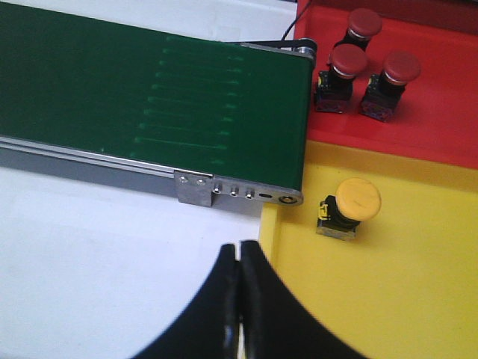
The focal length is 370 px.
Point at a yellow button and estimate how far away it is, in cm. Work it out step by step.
Location: (357, 197)
Edge pixels: (337, 204), (379, 193)
Size in pixels = √((379 − 337)² + (204 − 193)²) = 43 px
Physical size ≈ 3.8 cm
Depth = focal length × physical size ÷ size in pixels = 370 × 3.8 ÷ 43 = 32.7 cm
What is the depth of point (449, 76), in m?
0.47
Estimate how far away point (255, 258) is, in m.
0.10
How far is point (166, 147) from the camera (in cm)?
32.2
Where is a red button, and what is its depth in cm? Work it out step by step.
Location: (364, 20)
Edge pixels: (349, 22), (382, 22)
Size in pixels = 382 − 349 = 33 px
Physical size ≈ 3.7 cm
Depth = focal length × physical size ÷ size in pixels = 370 × 3.7 ÷ 33 = 41.5 cm
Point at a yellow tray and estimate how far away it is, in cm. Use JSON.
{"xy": [393, 289], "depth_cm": 34.9}
